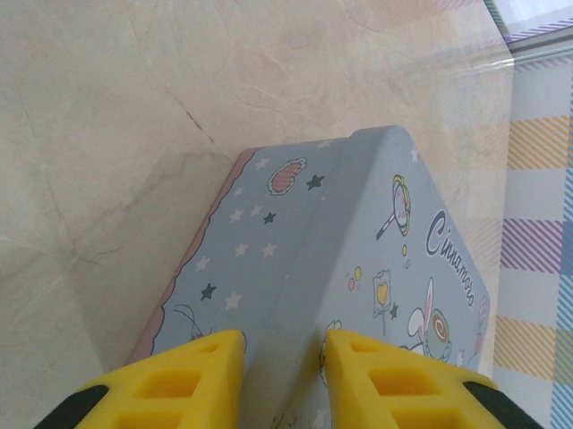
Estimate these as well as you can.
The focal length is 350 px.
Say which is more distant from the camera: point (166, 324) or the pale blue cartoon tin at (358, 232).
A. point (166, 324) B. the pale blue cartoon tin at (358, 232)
A

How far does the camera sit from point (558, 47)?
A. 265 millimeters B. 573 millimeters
B

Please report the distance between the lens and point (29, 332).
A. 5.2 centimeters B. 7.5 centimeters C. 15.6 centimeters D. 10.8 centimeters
D

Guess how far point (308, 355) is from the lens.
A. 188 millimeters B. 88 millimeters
B

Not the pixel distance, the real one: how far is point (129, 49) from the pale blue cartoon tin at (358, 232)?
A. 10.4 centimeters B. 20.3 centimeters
A

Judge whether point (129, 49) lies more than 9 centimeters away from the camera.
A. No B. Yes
B

